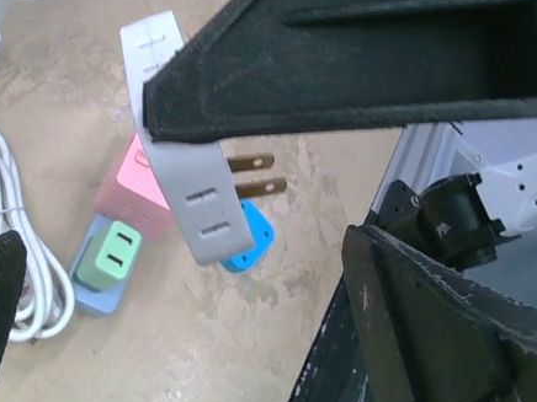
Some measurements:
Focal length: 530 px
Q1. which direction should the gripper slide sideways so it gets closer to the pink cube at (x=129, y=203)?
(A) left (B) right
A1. A

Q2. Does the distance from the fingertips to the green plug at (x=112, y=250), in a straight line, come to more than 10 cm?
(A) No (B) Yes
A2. B

